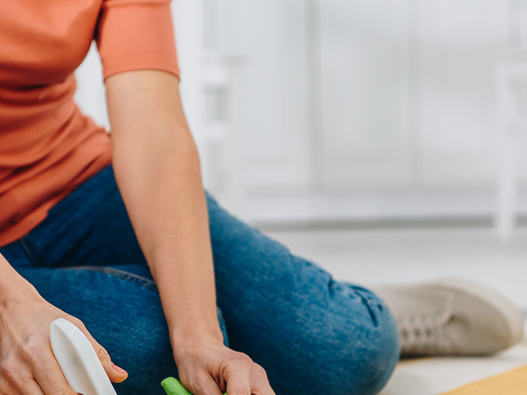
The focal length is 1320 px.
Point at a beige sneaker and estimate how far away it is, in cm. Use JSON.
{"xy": [452, 316], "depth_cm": 188.5}
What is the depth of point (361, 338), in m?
1.524
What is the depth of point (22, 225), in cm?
158.6
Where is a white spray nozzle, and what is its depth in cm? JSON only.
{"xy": [82, 366], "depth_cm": 114.9}
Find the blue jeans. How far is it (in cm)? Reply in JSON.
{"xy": [131, 319], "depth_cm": 141.8}
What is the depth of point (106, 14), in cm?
153.5
